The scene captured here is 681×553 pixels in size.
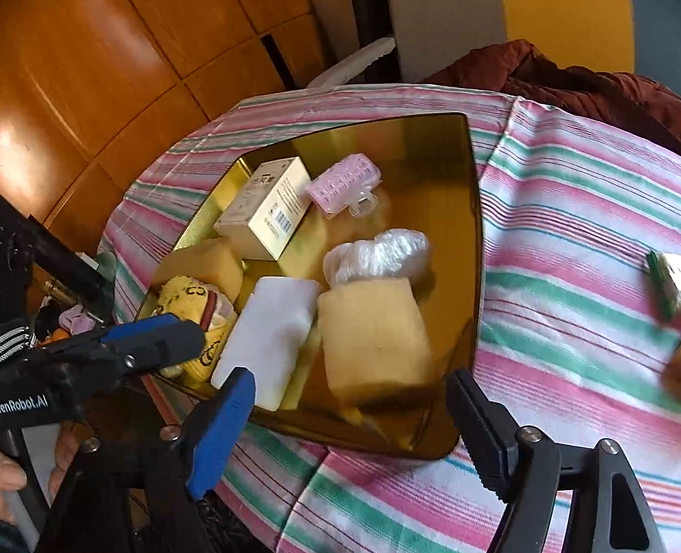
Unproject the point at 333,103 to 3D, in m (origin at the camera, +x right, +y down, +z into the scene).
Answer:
(-0.014, -0.302, 0.469)

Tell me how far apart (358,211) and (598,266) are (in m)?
0.207

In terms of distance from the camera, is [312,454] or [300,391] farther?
[300,391]

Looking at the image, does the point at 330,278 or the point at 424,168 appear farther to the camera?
the point at 424,168

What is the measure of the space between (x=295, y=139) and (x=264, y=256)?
143 millimetres

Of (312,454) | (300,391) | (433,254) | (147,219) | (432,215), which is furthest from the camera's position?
(147,219)

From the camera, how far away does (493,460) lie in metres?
0.065

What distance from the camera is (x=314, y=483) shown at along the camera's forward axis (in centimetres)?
15.4

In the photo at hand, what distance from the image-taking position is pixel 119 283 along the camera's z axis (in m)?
0.401

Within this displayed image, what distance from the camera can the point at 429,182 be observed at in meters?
0.267

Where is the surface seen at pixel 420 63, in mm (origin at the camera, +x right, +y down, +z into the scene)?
(249, -692, 779)

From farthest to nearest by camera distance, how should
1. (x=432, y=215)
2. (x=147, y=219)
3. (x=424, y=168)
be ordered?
1. (x=147, y=219)
2. (x=424, y=168)
3. (x=432, y=215)

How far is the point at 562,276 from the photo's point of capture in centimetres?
17.2

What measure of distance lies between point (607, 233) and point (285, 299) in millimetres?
264

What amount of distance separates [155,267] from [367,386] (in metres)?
0.375

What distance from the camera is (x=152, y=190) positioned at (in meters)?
0.601

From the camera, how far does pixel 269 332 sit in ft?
0.659

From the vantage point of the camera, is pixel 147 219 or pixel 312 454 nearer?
pixel 312 454

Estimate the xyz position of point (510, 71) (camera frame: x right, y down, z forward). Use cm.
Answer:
(29.1, -36.3, 37.6)

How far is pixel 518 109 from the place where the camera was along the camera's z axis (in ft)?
0.975

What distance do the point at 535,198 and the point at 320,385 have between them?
0.234 m

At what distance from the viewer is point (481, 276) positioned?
140mm

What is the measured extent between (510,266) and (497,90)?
394 millimetres
